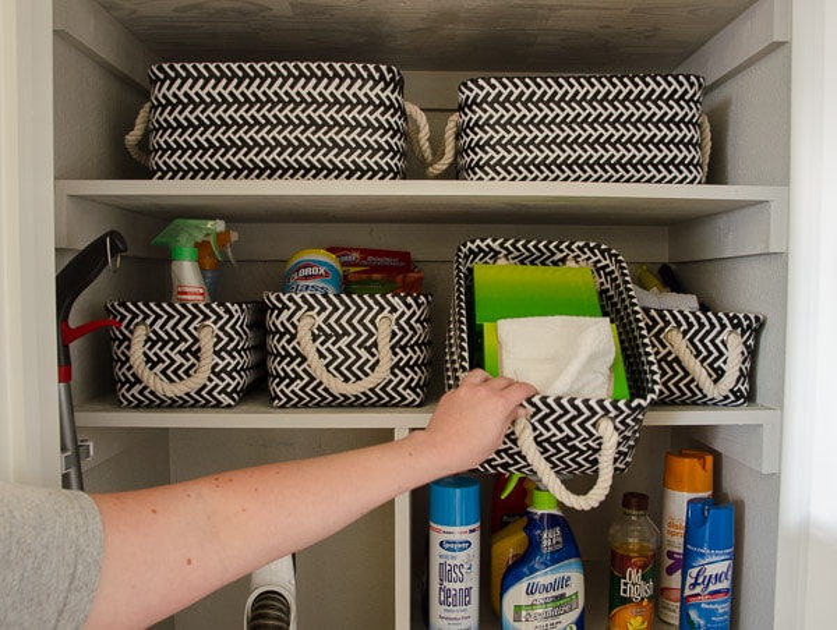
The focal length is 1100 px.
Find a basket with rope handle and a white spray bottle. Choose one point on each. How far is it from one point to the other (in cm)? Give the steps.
Basket with rope handle: pixel (278, 123), depth ≈ 147.1 cm
White spray bottle: pixel (187, 257), depth ≈ 153.1 cm
Difference across the image ≈ 22.2 cm
Depth difference = 153.1 − 147.1 = 6.0 cm
Distance = √(difference across the image² + depth difference²) = √(22.2² + 6.0²) = 23.0 cm
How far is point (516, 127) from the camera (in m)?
1.481
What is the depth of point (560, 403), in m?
1.350
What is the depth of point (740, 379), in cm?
149.4
